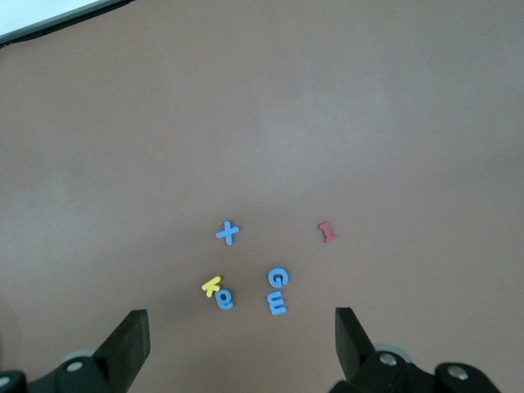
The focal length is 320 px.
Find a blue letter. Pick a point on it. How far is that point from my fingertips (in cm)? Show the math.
Where the fingertips would meet: at (242, 313), depth: about 16.4 cm
Blue letter: at (277, 277), depth: about 51.0 cm
Ahead = object depth - fingertip depth = 51.0 - 16.4 = 34.6 cm
Right of the fingertips: about 3.2 cm
Down from the fingertips: about 6.9 cm
Total distance = sqrt(ahead^2 + right^2 + down^2) = sqrt(34.6^2 + 3.2^2 + 6.9^2) = 35.4 cm
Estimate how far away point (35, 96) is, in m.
0.500
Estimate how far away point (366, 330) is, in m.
0.520
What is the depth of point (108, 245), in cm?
51.6
